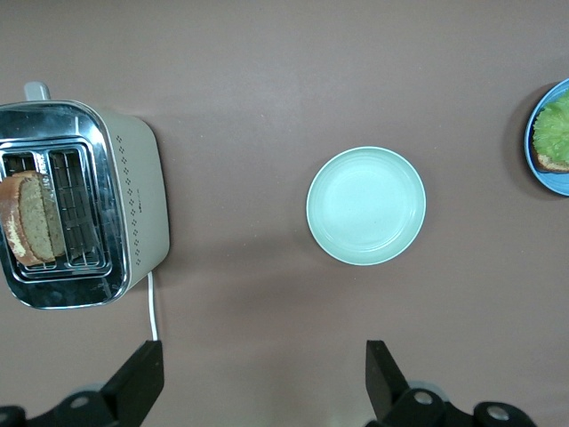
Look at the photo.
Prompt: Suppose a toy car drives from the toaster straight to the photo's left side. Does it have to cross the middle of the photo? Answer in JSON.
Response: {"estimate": "no"}

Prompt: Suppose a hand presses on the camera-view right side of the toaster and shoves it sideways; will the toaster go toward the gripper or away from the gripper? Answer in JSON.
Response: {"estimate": "away from the gripper"}

